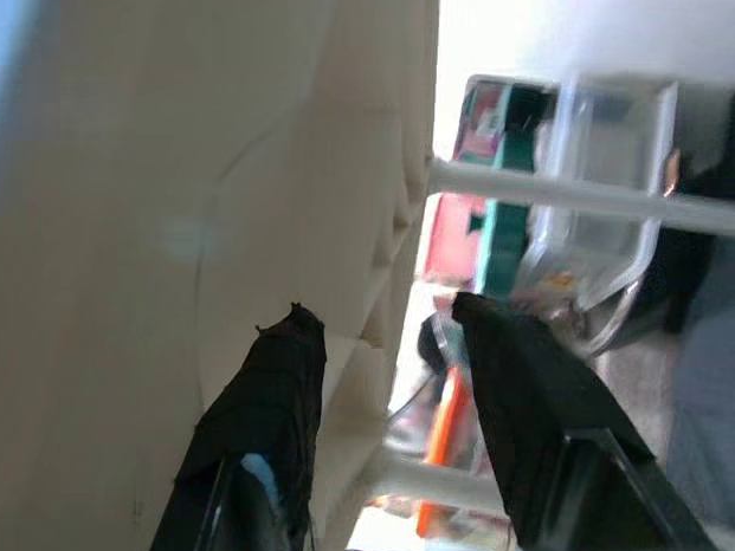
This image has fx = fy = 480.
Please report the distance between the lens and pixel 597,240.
81.8 cm
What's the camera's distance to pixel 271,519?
6.7 cm
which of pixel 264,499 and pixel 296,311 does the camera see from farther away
Pixel 296,311
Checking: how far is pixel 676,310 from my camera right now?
83.6 cm
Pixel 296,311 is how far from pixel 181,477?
4.3 cm
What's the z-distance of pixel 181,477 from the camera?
6.2 cm
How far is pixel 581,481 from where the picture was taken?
6.2 cm
